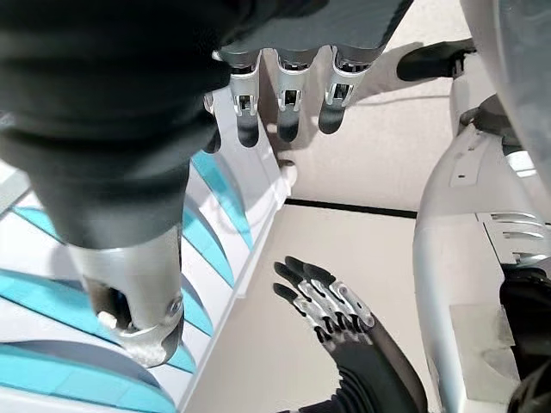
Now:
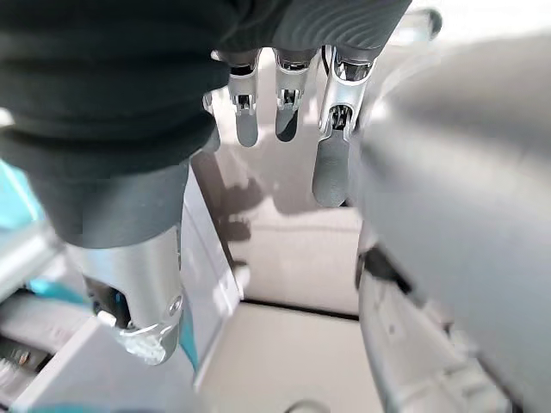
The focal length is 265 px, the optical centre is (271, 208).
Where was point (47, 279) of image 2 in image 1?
hidden
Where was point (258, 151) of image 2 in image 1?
hidden
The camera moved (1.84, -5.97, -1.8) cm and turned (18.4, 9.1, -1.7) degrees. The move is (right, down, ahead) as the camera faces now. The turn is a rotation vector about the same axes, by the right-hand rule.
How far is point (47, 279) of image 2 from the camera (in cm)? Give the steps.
Match in image 1: hidden, so can't triangulate
Estimated depth ≈ 39.2 cm
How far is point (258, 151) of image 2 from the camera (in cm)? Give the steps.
Match in image 1: hidden, so can't triangulate
Estimated depth ≈ 79.9 cm
